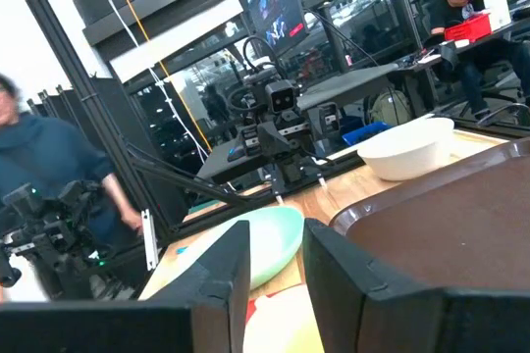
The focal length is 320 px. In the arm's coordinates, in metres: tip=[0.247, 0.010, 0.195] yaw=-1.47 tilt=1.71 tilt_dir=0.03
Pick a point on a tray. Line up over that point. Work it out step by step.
Tray: pixel (455, 226)
Going straight down, the gripper lands: below the image
Offset right in the image ≈ 0.186 m
Offset up in the image ≈ 0.274 m
Image right, in the arm's axes = (cos(yaw), sin(yaw)) = (cos(-1.47), sin(-1.47)) = (0.101, -0.995)
Image up, in the arm's axes = (-sin(yaw), cos(yaw)) = (0.995, 0.101)
Move = offset right · image right + offset up · image up = 0.186 · (0.101, -0.995) + 0.274 · (0.995, 0.101) = (0.291, -0.157) m
New position = tip + move = (0.247, 0.010) + (0.291, -0.157) = (0.538, -0.147) m
Distance to move = √(0.291² + (-0.157)²) = 0.331 m
Lined up already (within 0.02 m)? 0.331 ≥ 0.02, so no
